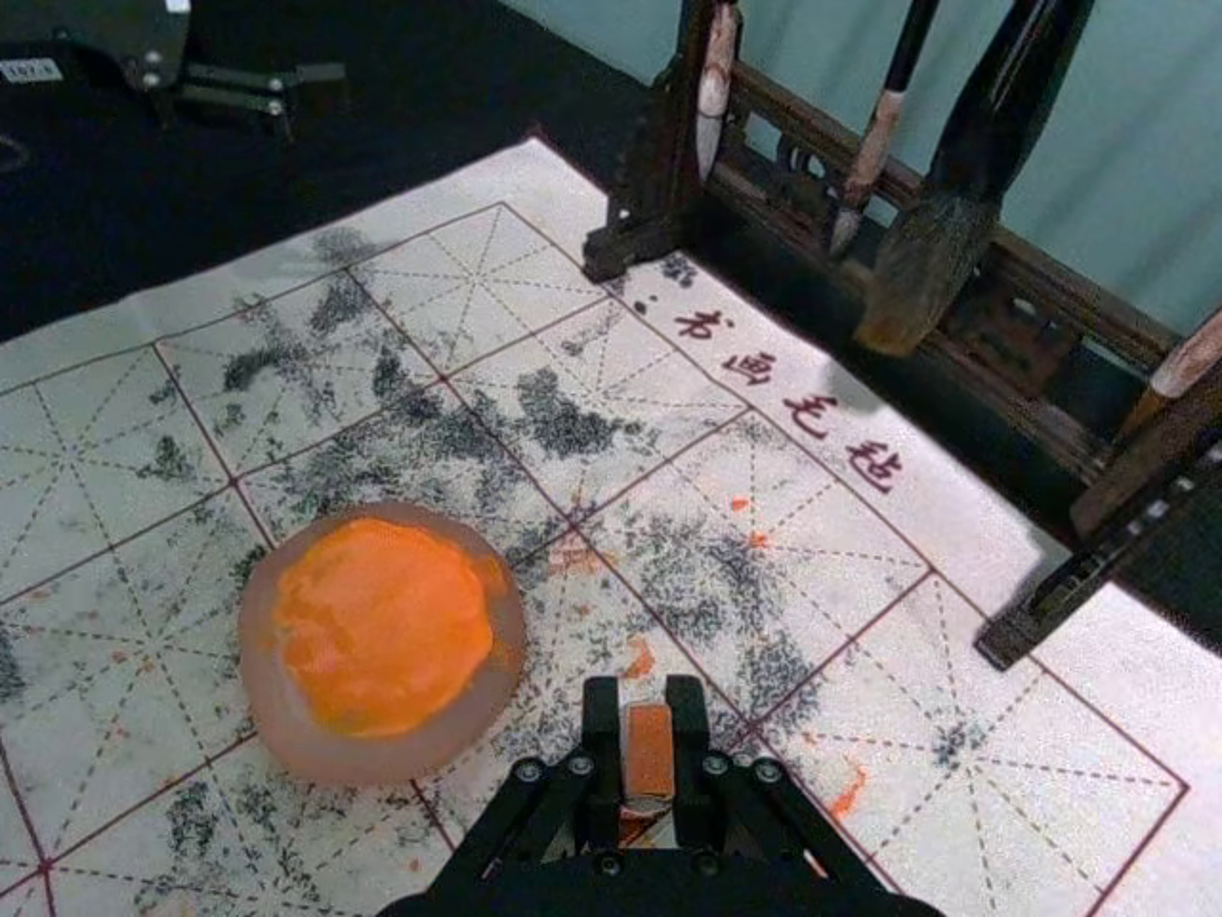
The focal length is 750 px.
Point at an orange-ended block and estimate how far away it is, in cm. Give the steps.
Position in the image: (646, 721)
Opposite edges: (649, 703), (649, 812)
Span in the image = 812 - 703 = 109 px
Actual span: about 2.0 cm
Depth = focal length * actual span / span in the image = 750 * 2.0 / 109 = 13.8 cm
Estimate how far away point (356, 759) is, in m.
0.23
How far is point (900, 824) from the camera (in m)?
0.23
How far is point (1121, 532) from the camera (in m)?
0.22
